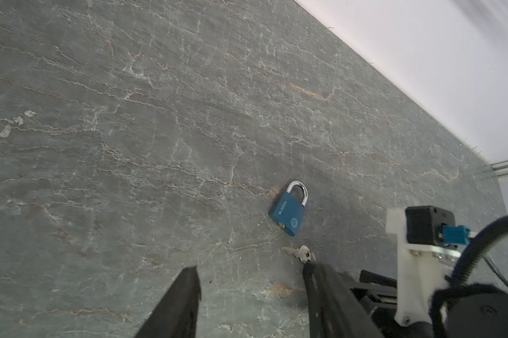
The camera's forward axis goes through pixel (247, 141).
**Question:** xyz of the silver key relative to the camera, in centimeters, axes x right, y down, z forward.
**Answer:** (5.8, 12.8, 30.2)

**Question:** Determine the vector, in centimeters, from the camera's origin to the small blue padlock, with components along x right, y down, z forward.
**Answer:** (4.0, 8.1, 29.4)

